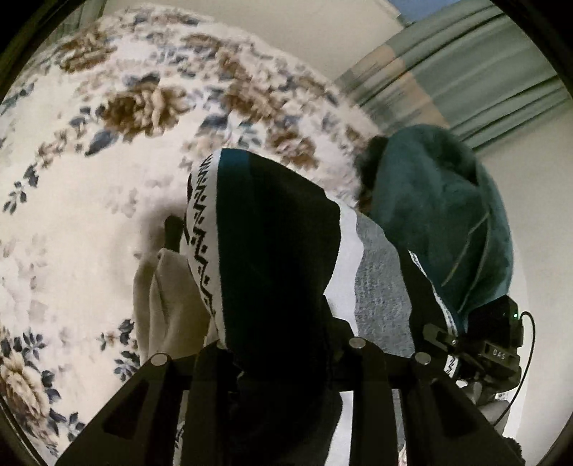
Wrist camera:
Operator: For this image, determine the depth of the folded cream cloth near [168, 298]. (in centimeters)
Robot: 11.8 cm
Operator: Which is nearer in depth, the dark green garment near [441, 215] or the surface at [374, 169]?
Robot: the dark green garment near [441, 215]
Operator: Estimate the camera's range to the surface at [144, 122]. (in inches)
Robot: 9.8 in
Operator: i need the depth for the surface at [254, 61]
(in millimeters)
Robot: 456 mm
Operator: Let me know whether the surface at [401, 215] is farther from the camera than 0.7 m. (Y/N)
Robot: N
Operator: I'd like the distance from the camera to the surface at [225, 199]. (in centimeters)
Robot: 10.4 cm
